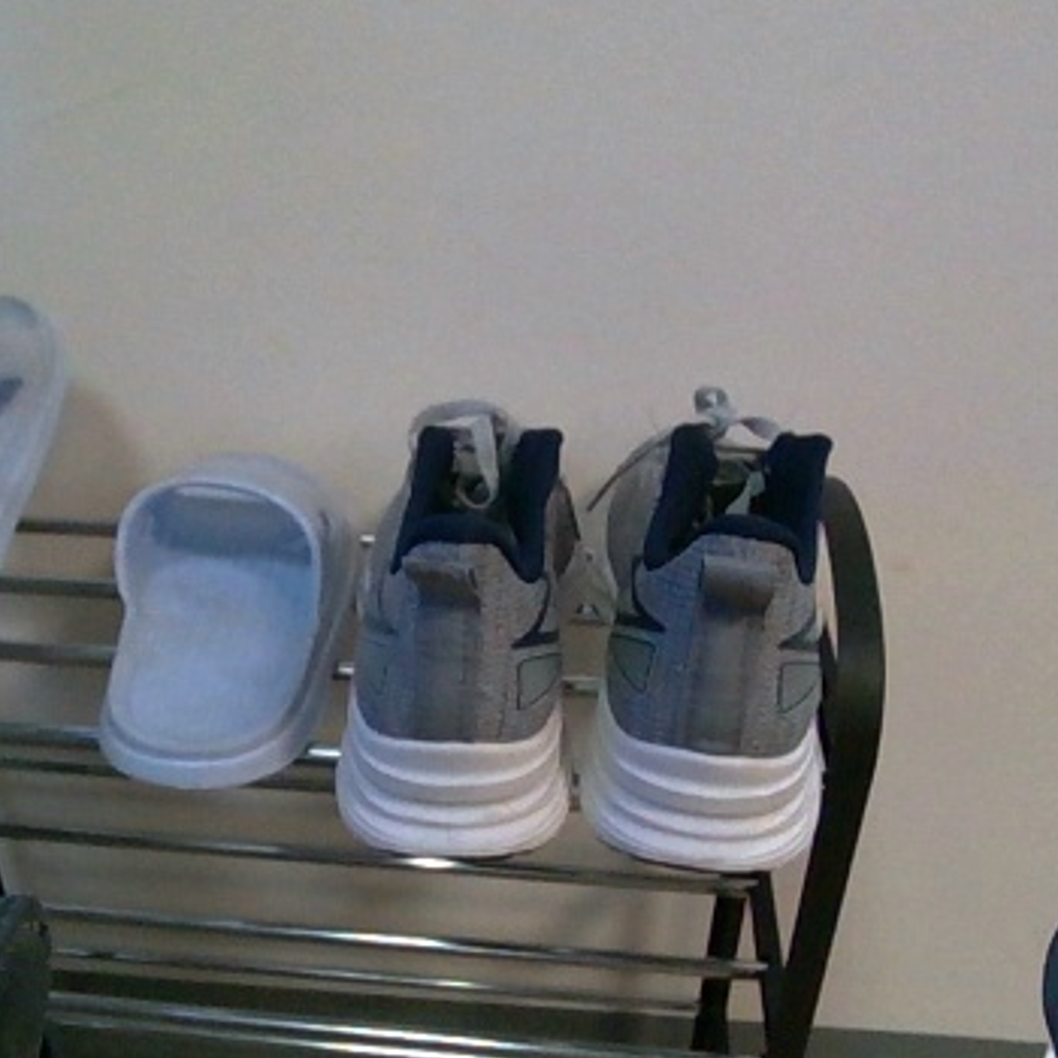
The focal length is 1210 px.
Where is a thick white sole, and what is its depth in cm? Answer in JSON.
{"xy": [669, 805], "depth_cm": 39.4}
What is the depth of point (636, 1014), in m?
0.780
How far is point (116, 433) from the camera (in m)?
0.547
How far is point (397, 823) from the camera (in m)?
0.418
